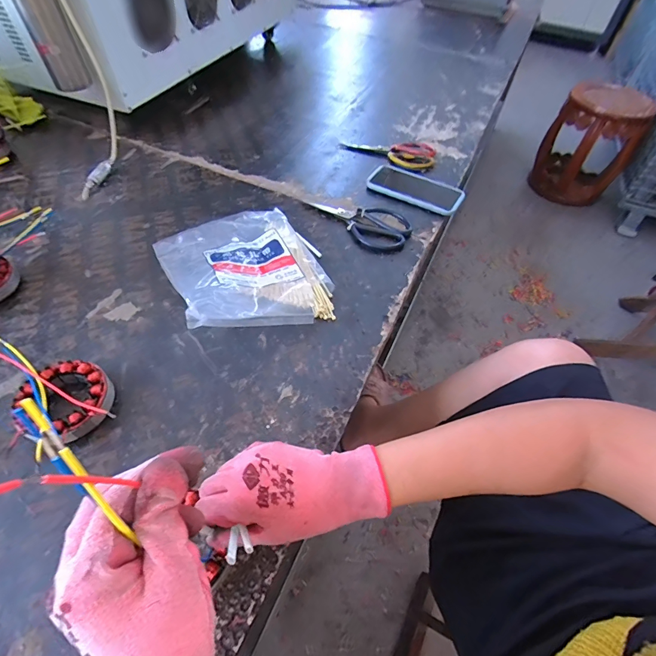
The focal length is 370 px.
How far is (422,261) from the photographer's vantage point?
57.8 centimetres

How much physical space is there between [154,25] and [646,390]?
149.5cm

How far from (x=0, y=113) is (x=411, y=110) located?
87.6cm

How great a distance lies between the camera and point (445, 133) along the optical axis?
32.32 inches

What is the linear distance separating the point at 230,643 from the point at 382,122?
94.3 cm

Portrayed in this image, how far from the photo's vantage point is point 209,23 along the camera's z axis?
0.824 m

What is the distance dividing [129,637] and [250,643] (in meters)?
0.594

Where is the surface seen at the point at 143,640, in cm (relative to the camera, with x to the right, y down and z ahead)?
(-8.4, 14.2, 16.8)

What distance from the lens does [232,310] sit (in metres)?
0.422

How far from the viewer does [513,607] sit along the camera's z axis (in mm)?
411

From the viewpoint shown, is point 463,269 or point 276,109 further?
point 463,269

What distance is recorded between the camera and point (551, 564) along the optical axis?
0.402 metres

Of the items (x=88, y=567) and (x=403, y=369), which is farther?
(x=403, y=369)

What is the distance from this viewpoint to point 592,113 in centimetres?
130.0

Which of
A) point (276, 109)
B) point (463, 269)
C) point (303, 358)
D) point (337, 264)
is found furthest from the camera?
point (463, 269)

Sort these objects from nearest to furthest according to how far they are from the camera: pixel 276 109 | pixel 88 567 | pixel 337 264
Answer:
1. pixel 88 567
2. pixel 337 264
3. pixel 276 109

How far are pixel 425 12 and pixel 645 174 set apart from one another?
0.989 meters

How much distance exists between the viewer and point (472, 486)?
0.296 metres

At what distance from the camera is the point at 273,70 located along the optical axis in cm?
102.5

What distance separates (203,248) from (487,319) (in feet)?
3.189

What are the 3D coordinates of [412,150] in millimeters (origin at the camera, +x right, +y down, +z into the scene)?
(174, -365, 761)

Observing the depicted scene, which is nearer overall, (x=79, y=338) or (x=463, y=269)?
(x=79, y=338)

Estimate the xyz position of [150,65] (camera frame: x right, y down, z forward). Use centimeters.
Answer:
(-35.1, -51.9, 73.1)
